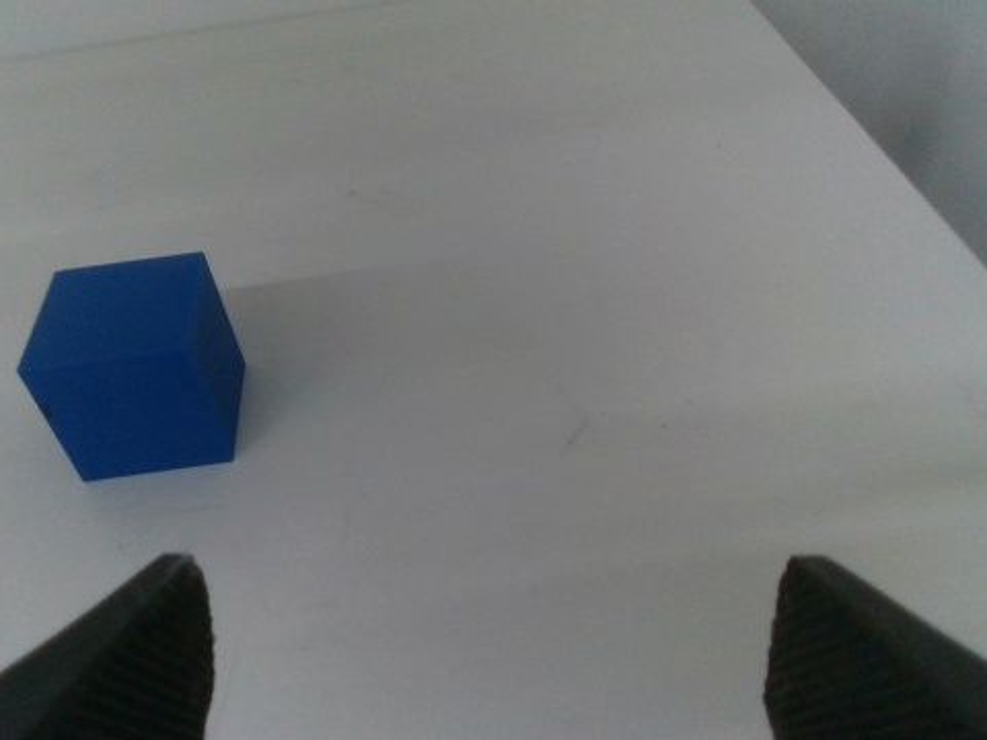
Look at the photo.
Operator: The blue cube — left of the gripper or not?
Robot: yep
Operator: How far is the blue cube in front of your fingers, counting only the direction they point?
Robot: 15.9 cm
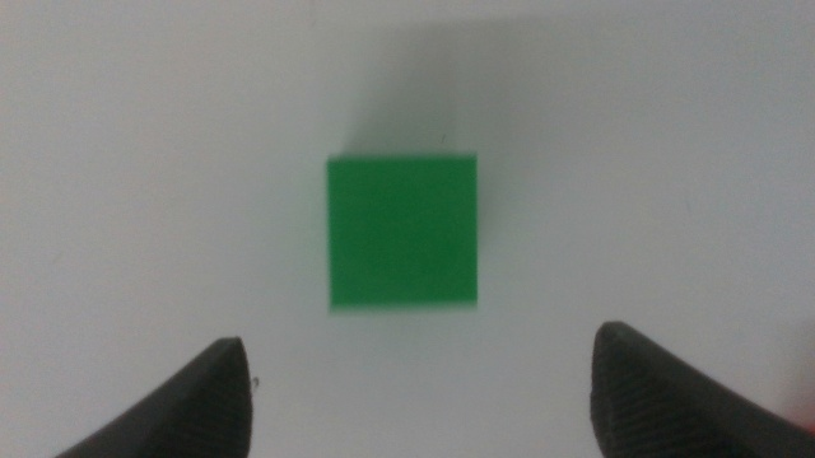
Operator: How far is the green cube in front of your fingers, counting only the direction they point?
Robot: 6.6 cm
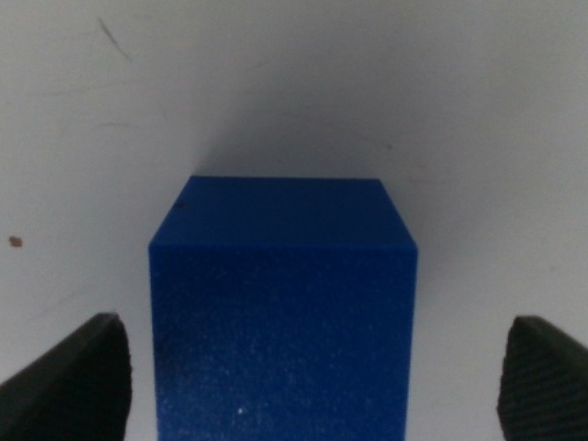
Operator: How far is the blue cube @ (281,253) in front of your fingers, counting only the direction they point?
Robot: 0.6 cm
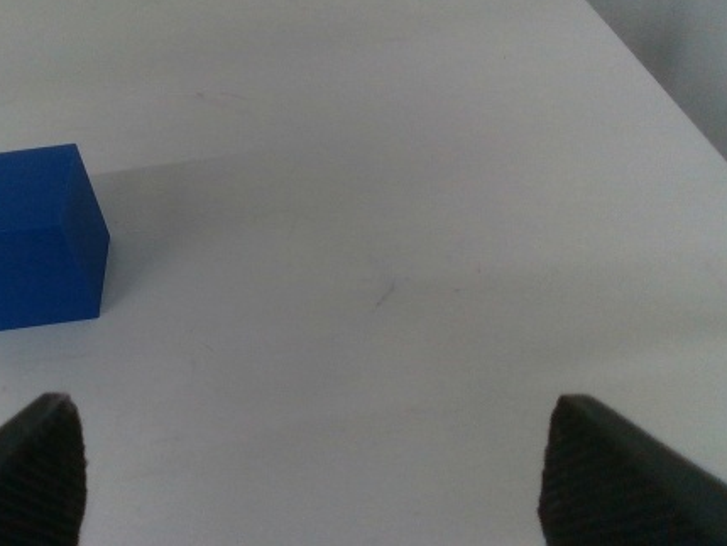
Operator: How far is the blue cube in front of your fingers, counting only the direction they point?
Robot: 15.8 cm
